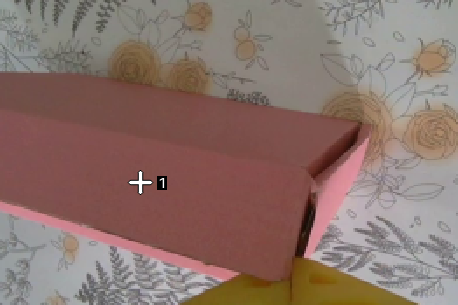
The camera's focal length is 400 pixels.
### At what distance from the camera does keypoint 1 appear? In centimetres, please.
Maybe 9.5 centimetres.

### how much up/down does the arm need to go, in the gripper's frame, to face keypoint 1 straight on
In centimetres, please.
Move 2.0 centimetres up.

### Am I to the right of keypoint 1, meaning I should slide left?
Yep.

